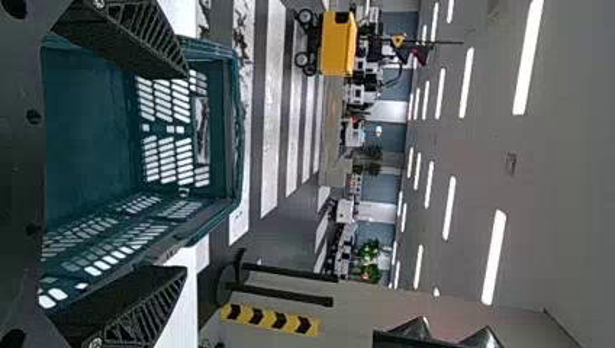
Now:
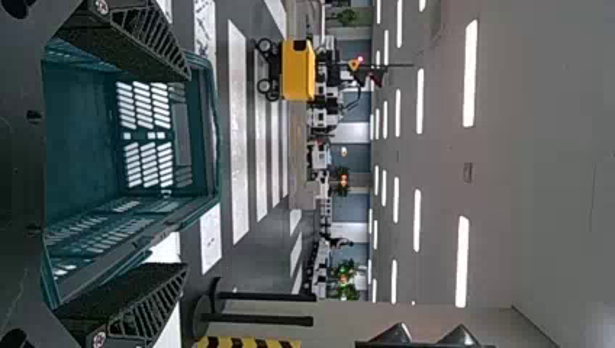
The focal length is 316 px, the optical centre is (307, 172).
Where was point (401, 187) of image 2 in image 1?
[435, 172]
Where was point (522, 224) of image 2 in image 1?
[568, 226]
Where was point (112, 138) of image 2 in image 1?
[130, 128]
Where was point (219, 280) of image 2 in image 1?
[245, 252]
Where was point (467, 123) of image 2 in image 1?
[517, 111]
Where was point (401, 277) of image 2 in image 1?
[426, 264]
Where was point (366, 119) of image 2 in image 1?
[405, 98]
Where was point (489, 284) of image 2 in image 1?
[521, 284]
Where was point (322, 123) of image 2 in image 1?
[359, 100]
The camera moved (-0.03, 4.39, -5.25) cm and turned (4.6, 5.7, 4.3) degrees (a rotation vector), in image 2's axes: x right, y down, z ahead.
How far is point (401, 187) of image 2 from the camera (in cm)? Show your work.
Same point in image 1: (435, 172)
Lens distortion: small
With the camera's turn undone = (435, 172) rotated by (-4.6, -5.7, -4.3) degrees = (401, 189)
Disparity in y = 189 − 187 = 2 px, too small to triangulate
Depth ≈ 799.2 cm
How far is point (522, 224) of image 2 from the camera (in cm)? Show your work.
Same point in image 1: (568, 226)
Lens distortion: small
With the camera's turn undone = (568, 226) rotated by (-4.6, -5.7, -4.3) degrees = (526, 230)
Disparity in y = 230 − 224 = 6 px, too small to triangulate
Depth ≈ 274.5 cm
